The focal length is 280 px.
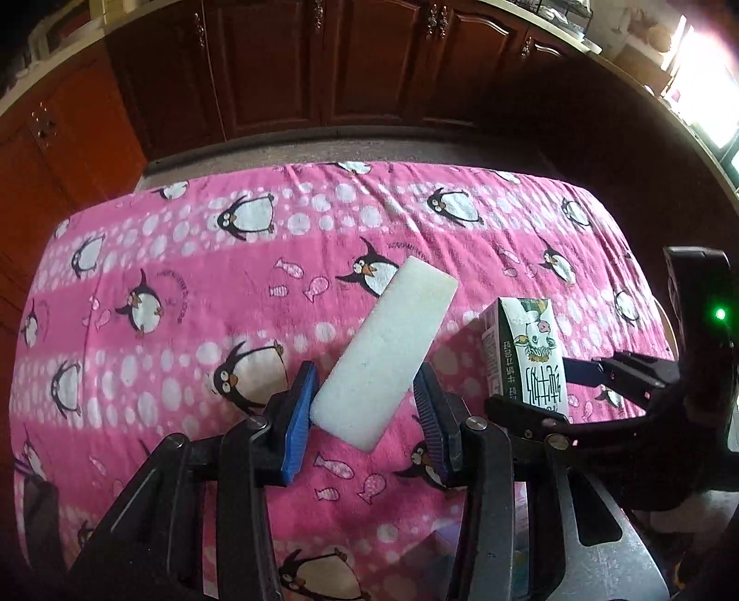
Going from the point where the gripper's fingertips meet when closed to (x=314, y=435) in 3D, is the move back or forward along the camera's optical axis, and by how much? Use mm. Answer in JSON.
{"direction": "forward", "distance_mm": 29}

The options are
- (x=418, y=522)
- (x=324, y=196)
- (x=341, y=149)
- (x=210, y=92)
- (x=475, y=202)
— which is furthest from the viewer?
(x=341, y=149)

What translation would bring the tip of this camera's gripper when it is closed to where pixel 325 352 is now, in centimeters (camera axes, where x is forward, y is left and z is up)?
(5.2, 2.6, 0.2)

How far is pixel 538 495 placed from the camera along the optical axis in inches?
2.06

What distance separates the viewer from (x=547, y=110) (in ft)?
3.300

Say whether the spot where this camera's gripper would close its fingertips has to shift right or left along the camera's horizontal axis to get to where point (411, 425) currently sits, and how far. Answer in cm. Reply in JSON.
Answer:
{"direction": "right", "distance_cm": 2.9}

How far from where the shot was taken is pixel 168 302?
0.181m

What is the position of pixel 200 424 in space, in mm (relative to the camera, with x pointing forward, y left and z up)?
(150, 108, -79)

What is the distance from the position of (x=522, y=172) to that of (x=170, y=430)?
1.591 m

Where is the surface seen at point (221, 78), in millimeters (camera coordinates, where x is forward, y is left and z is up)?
(686, 518, 806)

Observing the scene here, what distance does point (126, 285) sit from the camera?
18.0cm

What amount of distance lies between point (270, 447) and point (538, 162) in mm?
1771

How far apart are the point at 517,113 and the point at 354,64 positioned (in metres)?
0.837

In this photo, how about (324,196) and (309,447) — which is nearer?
(309,447)

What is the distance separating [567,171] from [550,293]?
141.7cm

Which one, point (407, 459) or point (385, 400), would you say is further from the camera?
point (407, 459)

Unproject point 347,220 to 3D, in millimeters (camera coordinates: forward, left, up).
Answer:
(231, 16, 69)

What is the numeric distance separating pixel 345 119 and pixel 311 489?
1235mm

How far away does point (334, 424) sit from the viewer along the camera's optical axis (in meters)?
0.094

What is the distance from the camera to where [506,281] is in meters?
0.224

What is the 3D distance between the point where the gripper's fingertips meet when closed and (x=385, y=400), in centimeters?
3.2

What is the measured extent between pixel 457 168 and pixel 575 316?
205 mm

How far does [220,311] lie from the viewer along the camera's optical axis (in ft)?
0.606

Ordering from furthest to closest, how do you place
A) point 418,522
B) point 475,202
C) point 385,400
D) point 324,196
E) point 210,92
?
point 210,92 → point 475,202 → point 324,196 → point 418,522 → point 385,400

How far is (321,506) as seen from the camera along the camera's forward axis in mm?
139

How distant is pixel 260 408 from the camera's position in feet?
0.530

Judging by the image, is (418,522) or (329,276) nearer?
(418,522)
